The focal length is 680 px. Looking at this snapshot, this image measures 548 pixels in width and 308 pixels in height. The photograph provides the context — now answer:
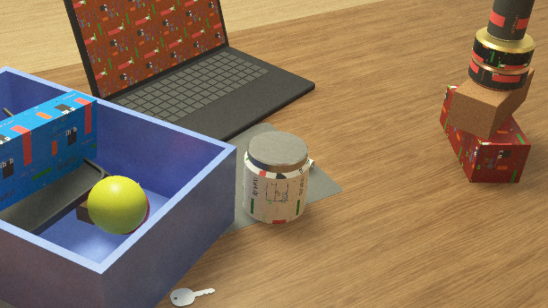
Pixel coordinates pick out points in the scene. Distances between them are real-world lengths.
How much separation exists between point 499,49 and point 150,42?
57.5 centimetres

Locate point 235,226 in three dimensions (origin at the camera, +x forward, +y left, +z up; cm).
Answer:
(91.1, 5.2, -9.7)

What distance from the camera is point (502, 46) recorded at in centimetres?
96.3

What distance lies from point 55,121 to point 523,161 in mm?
659

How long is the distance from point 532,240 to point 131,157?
56.0 cm

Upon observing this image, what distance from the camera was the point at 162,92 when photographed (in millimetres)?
1167

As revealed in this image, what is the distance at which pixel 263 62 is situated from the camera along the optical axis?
1.283 meters

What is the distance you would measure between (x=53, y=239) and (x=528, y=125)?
0.797 metres

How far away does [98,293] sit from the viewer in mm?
679

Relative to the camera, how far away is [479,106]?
980 millimetres

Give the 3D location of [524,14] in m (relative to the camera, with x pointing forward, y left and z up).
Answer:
(0.947, -0.346, 0.193)

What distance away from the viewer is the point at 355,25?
1.478 m

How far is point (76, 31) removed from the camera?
107.3 cm

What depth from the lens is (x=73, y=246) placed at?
0.858 metres

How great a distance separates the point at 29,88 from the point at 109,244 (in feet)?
0.889

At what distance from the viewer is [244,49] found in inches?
53.10

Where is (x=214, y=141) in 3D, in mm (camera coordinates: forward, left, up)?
(862, 75, 16)
